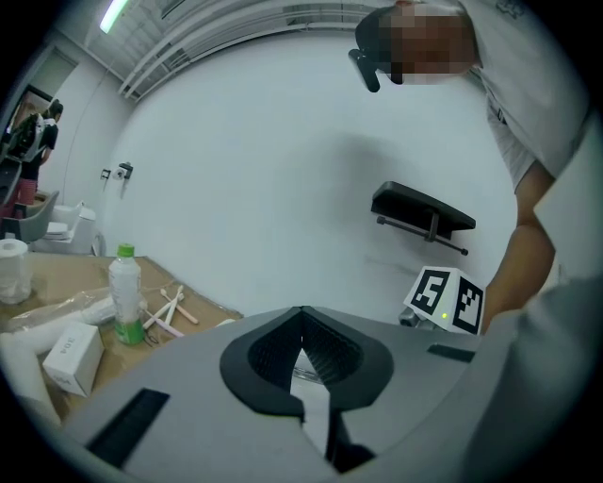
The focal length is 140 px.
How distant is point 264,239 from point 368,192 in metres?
0.31

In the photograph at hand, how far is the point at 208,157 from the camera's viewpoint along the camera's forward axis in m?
0.46

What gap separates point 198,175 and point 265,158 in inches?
11.45

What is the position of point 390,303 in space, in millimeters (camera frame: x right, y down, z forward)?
(232, 167, 316)

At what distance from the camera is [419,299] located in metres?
0.14

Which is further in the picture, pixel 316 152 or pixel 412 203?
pixel 316 152

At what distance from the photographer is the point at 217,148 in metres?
0.45

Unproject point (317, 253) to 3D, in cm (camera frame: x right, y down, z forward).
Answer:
(4.3, 3.6, 36.0)

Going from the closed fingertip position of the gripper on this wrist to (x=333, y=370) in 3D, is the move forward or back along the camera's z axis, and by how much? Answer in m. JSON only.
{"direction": "back", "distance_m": 0.044}

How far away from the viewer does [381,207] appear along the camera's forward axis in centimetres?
33.3

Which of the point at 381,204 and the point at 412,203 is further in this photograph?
the point at 381,204

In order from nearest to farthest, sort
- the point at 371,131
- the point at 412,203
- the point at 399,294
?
the point at 412,203 → the point at 399,294 → the point at 371,131

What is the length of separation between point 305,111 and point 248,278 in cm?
60.0

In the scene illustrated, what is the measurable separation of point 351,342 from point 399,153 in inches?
20.08

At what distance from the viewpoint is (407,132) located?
349 millimetres

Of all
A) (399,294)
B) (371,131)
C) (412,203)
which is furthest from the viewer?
(371,131)

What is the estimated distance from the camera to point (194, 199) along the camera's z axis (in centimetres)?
45.1

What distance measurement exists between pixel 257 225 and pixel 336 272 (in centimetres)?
25.1

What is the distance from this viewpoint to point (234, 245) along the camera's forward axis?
40.7 cm

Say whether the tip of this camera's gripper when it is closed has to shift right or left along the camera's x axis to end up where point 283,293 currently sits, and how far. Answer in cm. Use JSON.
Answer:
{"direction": "left", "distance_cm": 5.7}

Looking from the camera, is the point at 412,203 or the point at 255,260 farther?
the point at 255,260

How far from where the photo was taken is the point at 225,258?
0.41 meters

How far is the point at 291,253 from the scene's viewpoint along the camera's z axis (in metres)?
0.37

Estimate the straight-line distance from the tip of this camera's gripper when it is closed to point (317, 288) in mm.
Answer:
256

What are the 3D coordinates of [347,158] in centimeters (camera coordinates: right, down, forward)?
(13.3, -23.2, 36.9)

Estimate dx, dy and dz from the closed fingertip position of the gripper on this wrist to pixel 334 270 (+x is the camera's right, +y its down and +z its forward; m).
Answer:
(0.075, 0.025, 0.239)

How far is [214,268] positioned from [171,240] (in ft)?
0.87
